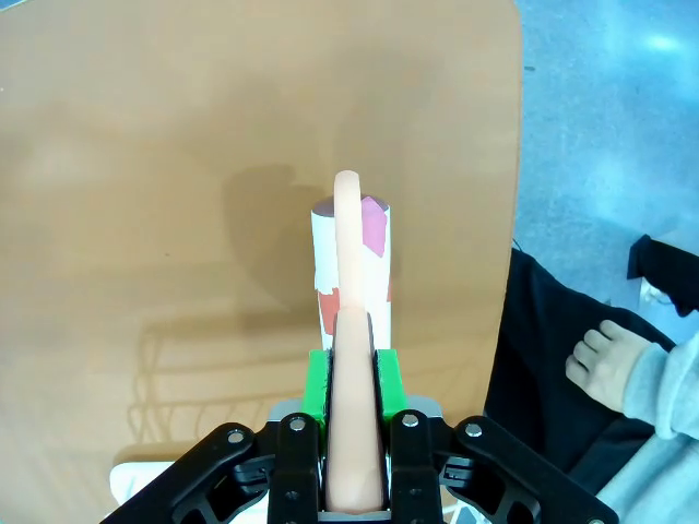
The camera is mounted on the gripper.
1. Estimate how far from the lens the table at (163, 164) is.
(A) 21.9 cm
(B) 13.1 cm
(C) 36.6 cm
(A)
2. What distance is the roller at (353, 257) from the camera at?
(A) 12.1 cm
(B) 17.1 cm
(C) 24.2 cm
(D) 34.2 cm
(B)
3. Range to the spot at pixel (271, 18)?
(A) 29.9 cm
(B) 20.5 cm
(B)
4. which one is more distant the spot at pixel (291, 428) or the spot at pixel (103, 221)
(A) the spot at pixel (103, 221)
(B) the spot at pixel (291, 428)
(A)
